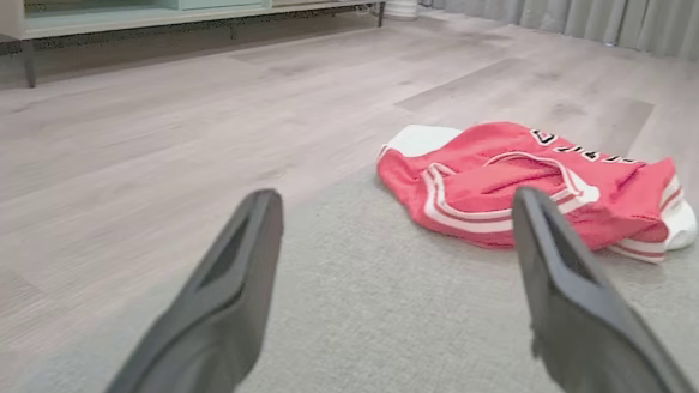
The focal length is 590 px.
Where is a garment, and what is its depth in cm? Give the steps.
Position in the image: (475, 171)
Edge pixels: (379, 173), (685, 202)
Apparent span = sqrt((685 - 379)^2 + (202 - 173)^2) = 307 px
Physical span: about 23.7 cm
Depth = focal length * physical span / apparent span = 590 * 23.7 / 307 = 45.5 cm
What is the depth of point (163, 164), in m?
1.316
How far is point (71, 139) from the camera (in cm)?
137.2
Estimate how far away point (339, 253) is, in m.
0.380
